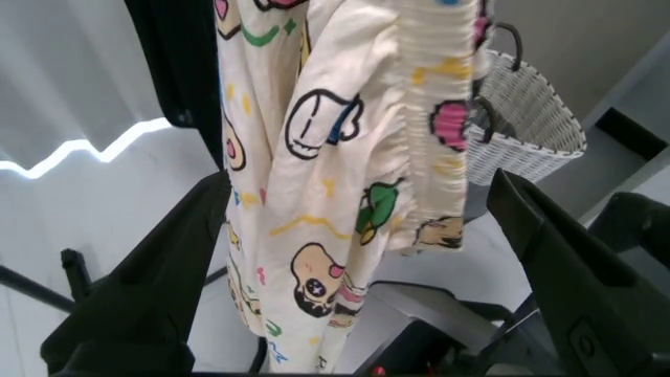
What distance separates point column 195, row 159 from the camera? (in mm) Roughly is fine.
1066

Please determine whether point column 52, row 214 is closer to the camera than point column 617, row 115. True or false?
true

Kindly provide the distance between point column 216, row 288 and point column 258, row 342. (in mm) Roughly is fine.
174

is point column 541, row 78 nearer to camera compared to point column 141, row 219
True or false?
true

